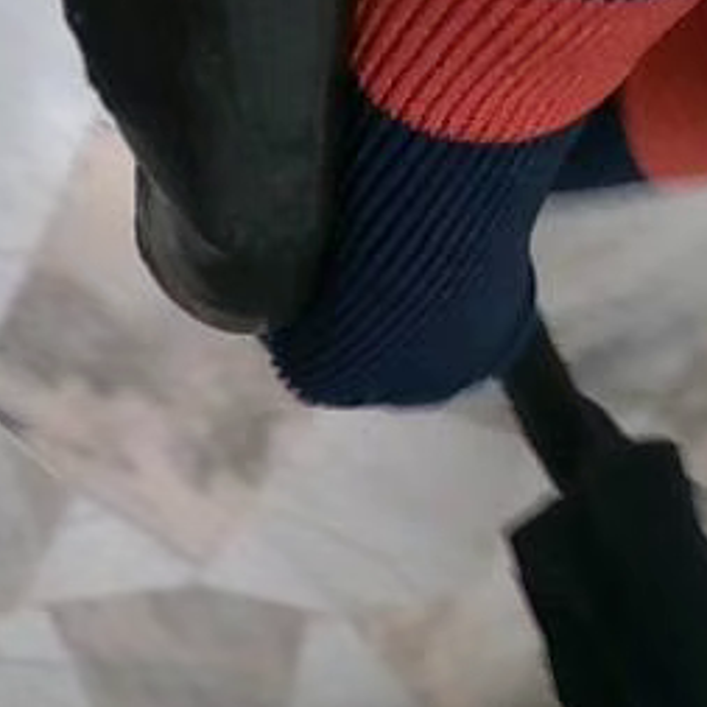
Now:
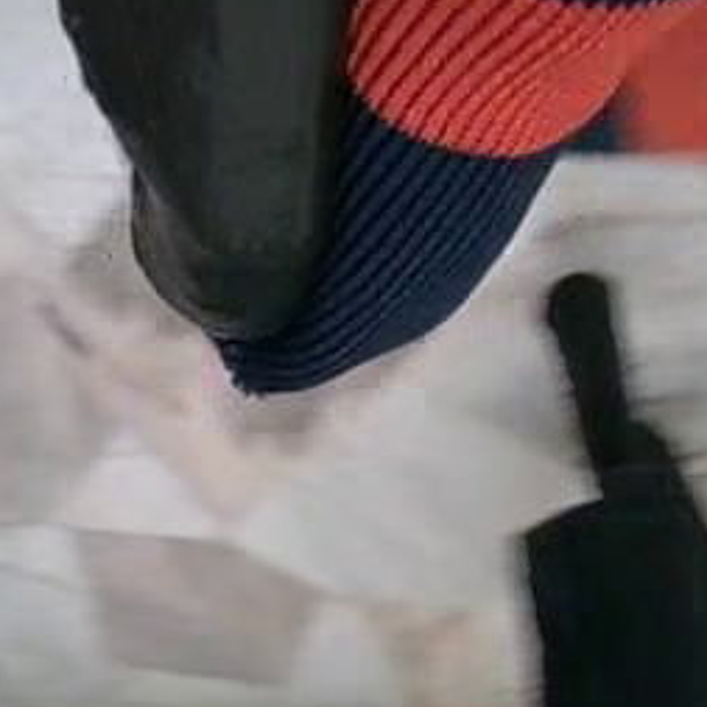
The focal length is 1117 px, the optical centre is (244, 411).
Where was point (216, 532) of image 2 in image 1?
[191, 577]
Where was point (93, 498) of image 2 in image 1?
[61, 571]
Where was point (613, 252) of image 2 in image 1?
hidden
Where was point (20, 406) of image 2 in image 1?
out of view
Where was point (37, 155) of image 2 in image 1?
out of view
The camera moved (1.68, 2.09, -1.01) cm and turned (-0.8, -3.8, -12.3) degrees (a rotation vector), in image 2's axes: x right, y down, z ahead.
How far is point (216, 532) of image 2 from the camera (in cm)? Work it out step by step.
Same point in image 1: (191, 577)
Lens distortion: small
With the camera's turn undone = (191, 577) rotated by (0.8, 3.8, 12.3) degrees = (232, 554)
Shift in y = 554 − 532 = 22 px
Pixels from centre = 554 − 411 = 143 px
Depth = (focal length × move down − pixels from centre × move ahead) / shift = (1117 × 2.09 − 143 × (-1.01)) / 22 = (2334.53 − (-144.43)) / 22 = 2478.96 / 22 = 112.7 cm
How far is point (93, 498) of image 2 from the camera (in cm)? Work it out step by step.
Same point in image 1: (61, 571)
Lens distortion: small
With the camera's turn undone = (61, 571) rotated by (0.8, 3.8, 12.3) degrees = (108, 520)
Shift in y = 520 − 498 = 22 px
Pixels from centre = 520 − 411 = 109 px
Depth = (focal length × move down − pixels from centre × move ahead) / shift = (1117 × 2.09 − 109 × (-1.01)) / 22 = (2334.53 − (-110.09)) / 22 = 2444.62 / 22 = 111.1 cm
